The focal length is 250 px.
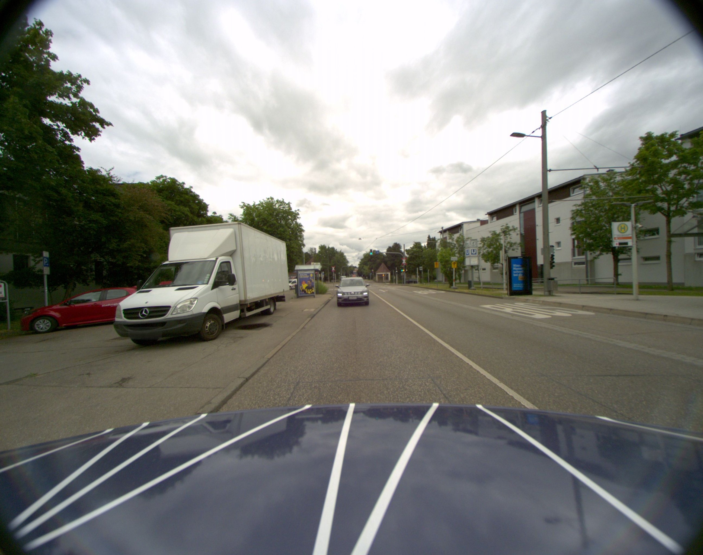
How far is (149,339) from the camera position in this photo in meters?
5.30

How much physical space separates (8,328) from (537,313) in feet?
71.2

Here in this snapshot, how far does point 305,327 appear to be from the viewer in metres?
8.56

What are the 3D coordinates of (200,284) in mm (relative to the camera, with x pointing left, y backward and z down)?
(3984, -6467, 105)

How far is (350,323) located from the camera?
922 cm

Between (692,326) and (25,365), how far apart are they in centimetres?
1590

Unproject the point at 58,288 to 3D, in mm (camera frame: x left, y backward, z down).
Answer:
(16567, -13909, 466)

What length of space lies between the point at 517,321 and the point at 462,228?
4067 centimetres

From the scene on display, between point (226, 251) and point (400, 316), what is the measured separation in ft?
22.7

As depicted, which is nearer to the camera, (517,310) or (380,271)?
(517,310)

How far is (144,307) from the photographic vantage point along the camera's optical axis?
552 centimetres

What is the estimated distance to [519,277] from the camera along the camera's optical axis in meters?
14.7

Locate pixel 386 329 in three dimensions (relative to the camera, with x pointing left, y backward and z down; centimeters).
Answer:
(-109, -790, 158)

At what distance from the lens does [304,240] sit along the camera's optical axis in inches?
1999

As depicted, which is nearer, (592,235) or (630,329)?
(630,329)

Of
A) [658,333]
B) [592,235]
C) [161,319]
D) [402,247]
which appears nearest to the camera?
[161,319]

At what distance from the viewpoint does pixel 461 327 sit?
7.97m

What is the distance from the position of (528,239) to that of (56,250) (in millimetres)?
42615

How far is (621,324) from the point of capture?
7.46 m

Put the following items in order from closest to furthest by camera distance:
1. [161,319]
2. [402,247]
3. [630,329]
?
[161,319] → [630,329] → [402,247]

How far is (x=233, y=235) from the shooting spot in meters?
7.68

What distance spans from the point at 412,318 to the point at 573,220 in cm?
2264
